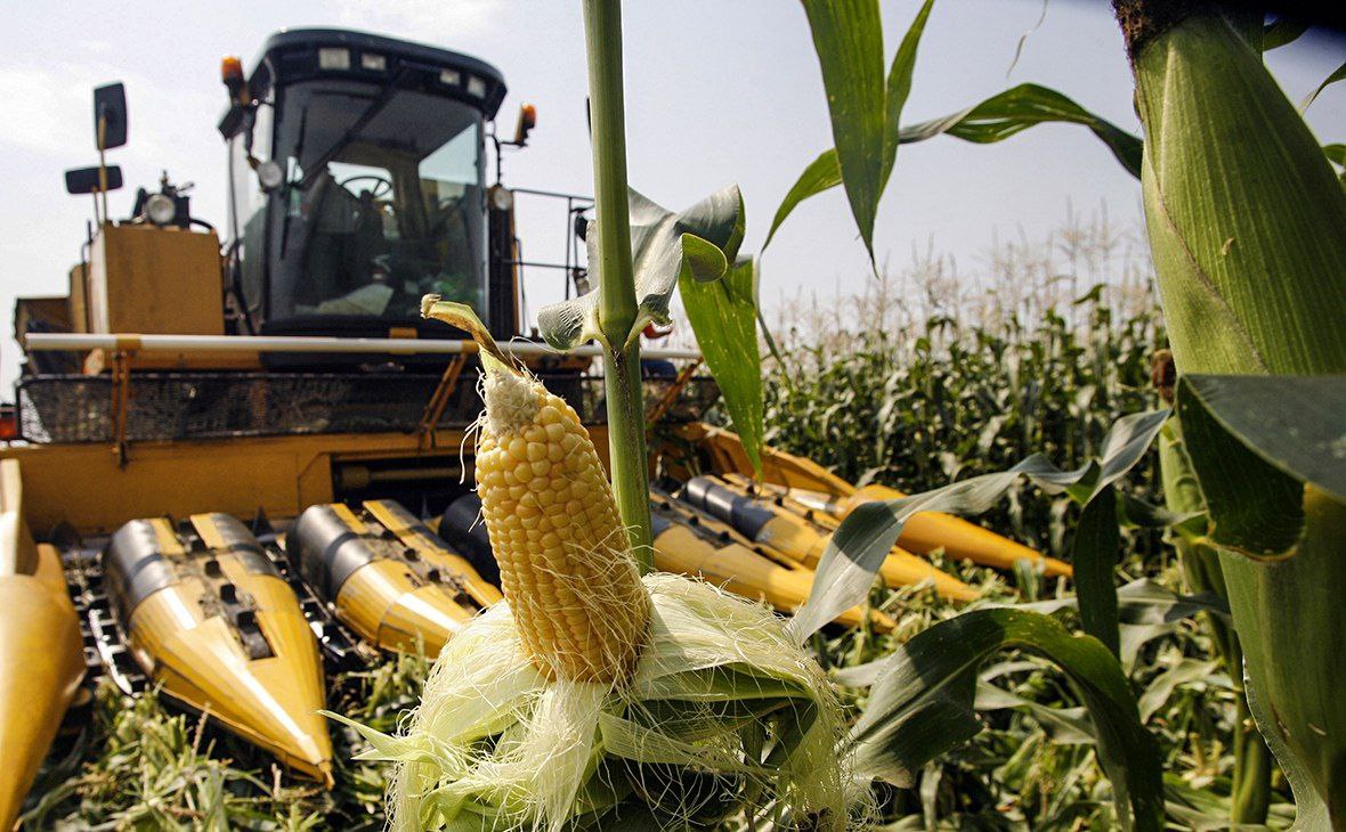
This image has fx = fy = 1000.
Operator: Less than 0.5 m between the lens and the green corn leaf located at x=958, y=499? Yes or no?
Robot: No.
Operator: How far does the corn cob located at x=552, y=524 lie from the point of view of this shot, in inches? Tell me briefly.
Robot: The range from the camera to the corn cob located at x=552, y=524 is 19 in.
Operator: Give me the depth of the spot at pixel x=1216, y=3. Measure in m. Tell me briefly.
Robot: From the lens, the spot at pixel x=1216, y=3 is about 0.47 m away.
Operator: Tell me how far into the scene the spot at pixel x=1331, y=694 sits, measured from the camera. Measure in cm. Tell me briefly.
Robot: From the lens, the spot at pixel x=1331, y=694 is about 46 cm away.
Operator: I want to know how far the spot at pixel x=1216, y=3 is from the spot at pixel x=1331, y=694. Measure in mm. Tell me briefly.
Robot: The distance from the spot at pixel x=1216, y=3 to the spot at pixel x=1331, y=694 is 323 mm.
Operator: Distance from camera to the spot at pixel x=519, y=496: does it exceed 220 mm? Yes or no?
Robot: Yes.
